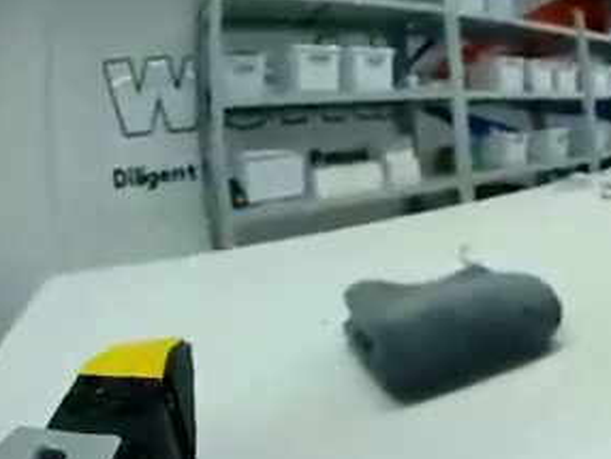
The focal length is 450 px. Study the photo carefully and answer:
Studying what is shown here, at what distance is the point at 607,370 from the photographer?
0.322 metres

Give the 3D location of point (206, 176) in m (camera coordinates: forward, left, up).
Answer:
(2.775, 0.626, 0.306)

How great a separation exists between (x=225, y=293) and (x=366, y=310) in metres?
0.385

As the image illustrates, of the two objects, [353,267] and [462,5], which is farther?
[462,5]

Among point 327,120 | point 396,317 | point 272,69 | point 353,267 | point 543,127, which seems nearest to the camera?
point 396,317

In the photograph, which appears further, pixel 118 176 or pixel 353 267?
pixel 118 176

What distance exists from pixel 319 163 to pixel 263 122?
1.536ft

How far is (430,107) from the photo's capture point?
3.275 metres

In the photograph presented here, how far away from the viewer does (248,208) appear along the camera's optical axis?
237.0 centimetres

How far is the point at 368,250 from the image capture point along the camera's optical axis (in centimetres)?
96.3

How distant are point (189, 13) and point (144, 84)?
530 mm

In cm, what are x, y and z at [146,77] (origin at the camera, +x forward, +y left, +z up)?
(255.6, 101.9, 84.8)

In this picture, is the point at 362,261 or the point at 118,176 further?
the point at 118,176

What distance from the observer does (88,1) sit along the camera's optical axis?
2314 millimetres

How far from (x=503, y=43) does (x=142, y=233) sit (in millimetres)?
3209

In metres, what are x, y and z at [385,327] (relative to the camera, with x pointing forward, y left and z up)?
(0.395, -0.067, -0.088)

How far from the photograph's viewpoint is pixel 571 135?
3.356m

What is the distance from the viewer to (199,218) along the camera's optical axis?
278.3 cm

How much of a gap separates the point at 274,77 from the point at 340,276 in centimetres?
194.0

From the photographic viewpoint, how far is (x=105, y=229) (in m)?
2.538

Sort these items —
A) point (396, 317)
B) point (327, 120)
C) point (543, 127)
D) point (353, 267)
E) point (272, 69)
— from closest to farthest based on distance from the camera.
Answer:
point (396, 317)
point (353, 267)
point (272, 69)
point (327, 120)
point (543, 127)

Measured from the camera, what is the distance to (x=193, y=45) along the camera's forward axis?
2646 mm

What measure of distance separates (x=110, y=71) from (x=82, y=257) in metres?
1.075
